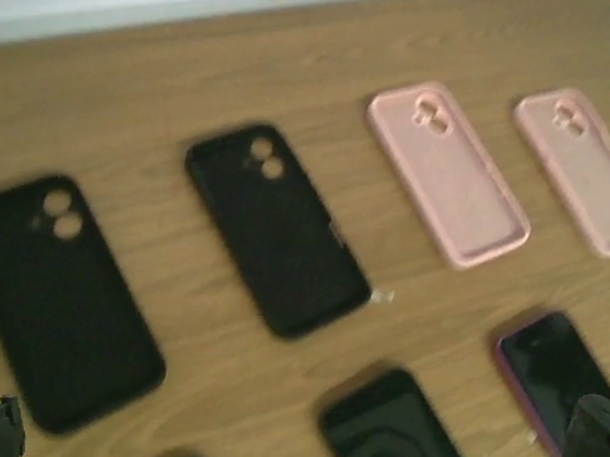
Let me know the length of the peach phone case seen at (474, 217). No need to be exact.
It comes to about 156 mm.
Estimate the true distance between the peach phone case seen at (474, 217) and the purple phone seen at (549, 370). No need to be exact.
roughly 121 mm
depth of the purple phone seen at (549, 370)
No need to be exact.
397 mm, roughly.
